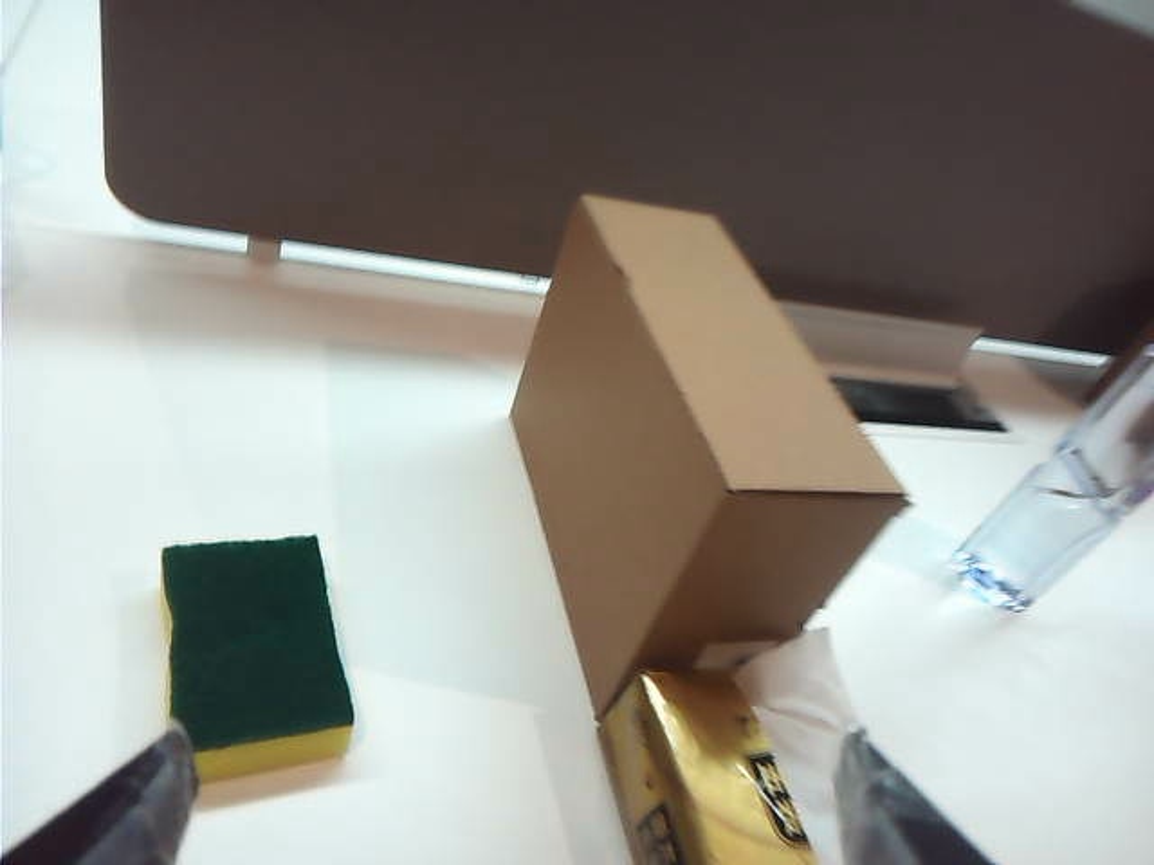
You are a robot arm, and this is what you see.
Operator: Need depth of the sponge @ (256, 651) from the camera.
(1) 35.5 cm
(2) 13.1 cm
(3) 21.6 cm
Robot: 1
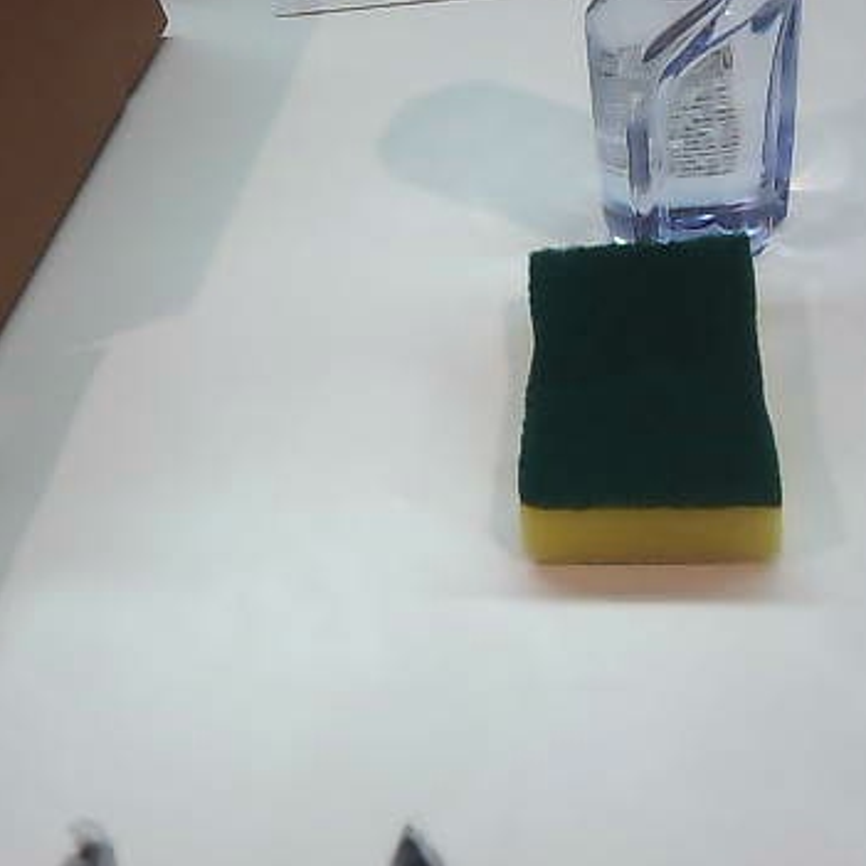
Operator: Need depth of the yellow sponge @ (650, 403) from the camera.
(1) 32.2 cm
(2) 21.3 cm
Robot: 1
